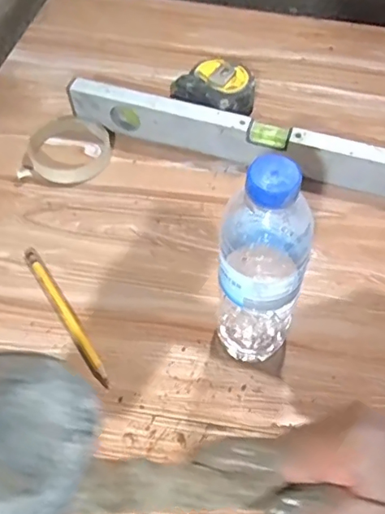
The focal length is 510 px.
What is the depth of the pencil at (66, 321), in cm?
46.2
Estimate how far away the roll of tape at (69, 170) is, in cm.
56.2
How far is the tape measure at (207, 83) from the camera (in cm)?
61.3
